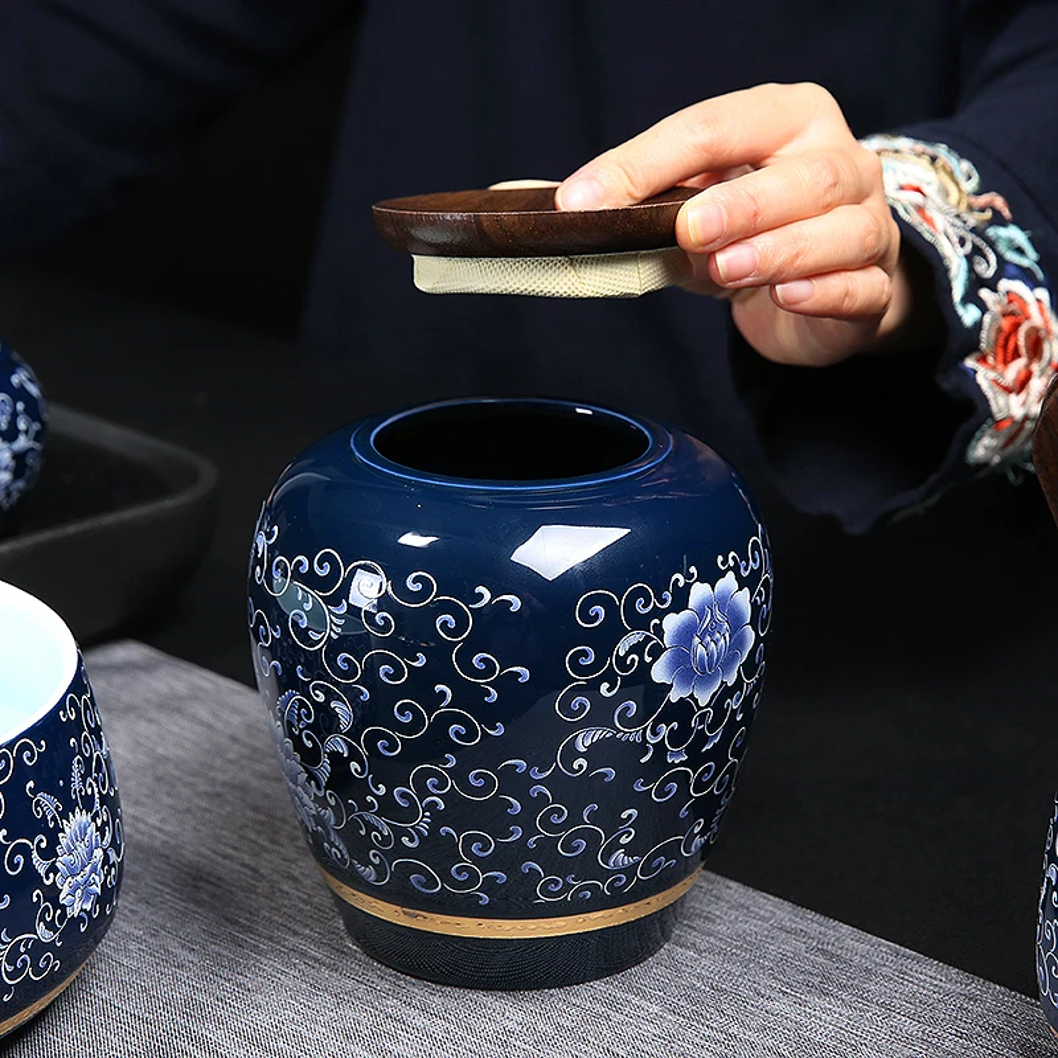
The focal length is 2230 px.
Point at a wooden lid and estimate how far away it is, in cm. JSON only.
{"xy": [523, 222], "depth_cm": 53.9}
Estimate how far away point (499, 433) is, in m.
0.628
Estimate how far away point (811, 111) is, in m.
0.699
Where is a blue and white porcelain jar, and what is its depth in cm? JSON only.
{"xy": [511, 677], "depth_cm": 53.8}
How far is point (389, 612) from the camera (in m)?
0.541
